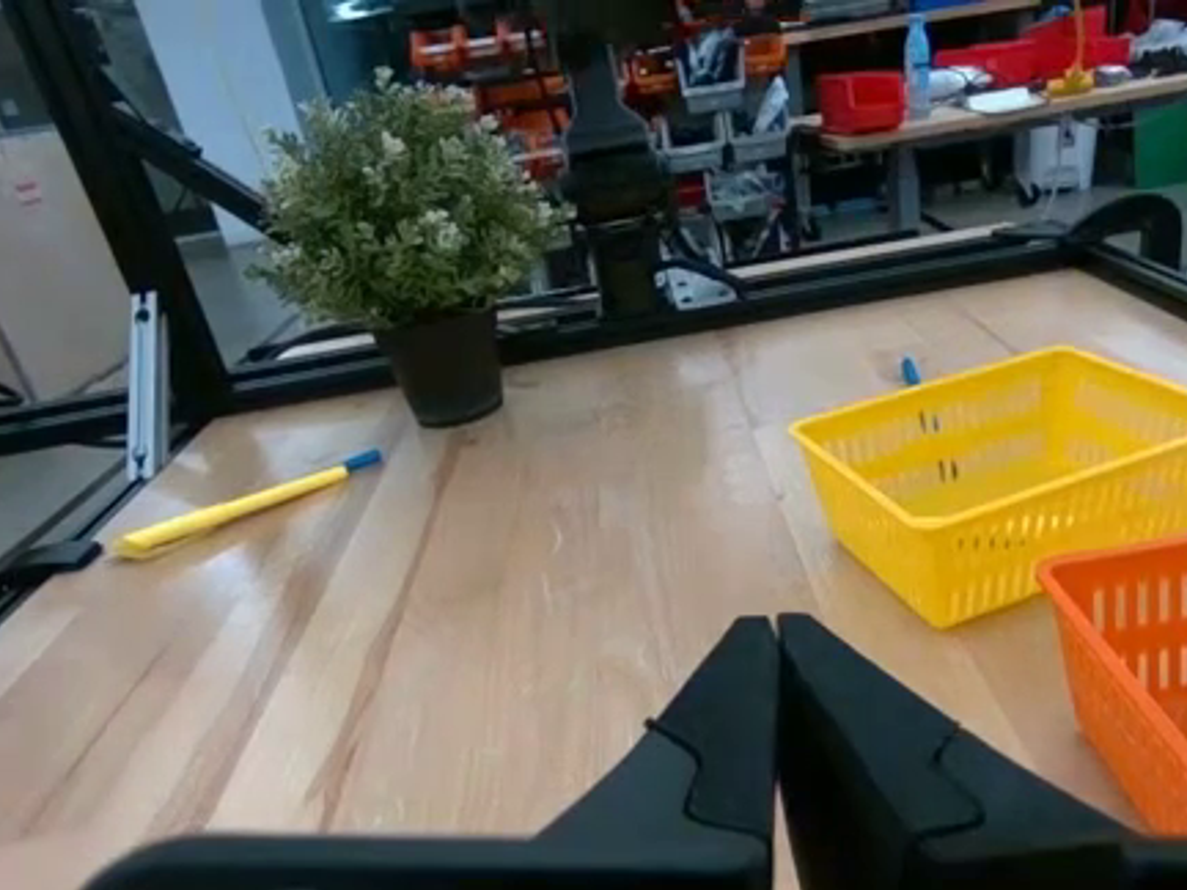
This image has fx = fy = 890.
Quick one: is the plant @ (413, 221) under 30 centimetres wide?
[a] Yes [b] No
[a]
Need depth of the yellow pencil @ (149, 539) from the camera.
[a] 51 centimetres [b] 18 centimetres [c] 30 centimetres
[a]
